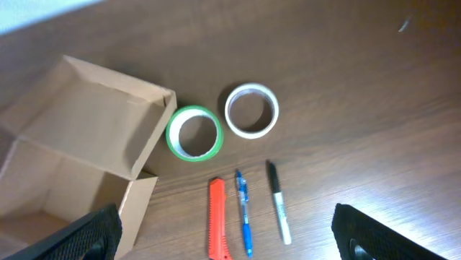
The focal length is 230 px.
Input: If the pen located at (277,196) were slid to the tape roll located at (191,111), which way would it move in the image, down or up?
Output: Up
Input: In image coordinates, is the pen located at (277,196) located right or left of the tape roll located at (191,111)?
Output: Right
